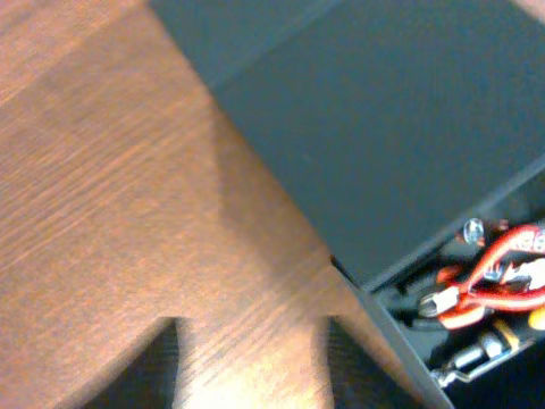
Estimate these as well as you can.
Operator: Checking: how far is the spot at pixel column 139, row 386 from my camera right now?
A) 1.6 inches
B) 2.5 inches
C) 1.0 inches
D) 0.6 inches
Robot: B)
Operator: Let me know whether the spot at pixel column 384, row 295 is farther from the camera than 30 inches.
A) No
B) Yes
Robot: A)
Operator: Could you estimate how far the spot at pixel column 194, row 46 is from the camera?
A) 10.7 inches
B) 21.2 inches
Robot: A)
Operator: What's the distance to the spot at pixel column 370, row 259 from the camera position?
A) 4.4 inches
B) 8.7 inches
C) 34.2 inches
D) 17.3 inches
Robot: B)
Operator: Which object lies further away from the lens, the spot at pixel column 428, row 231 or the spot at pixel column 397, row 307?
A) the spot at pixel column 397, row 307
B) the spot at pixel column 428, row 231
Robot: A)
